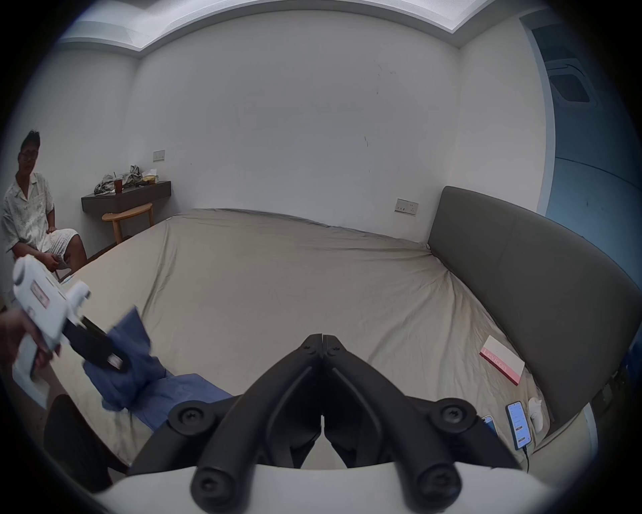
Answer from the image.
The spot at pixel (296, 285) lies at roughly 0.679 m from the camera.
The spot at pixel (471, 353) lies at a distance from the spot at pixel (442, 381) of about 0.193 m.
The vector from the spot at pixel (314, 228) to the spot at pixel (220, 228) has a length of 0.612 m.
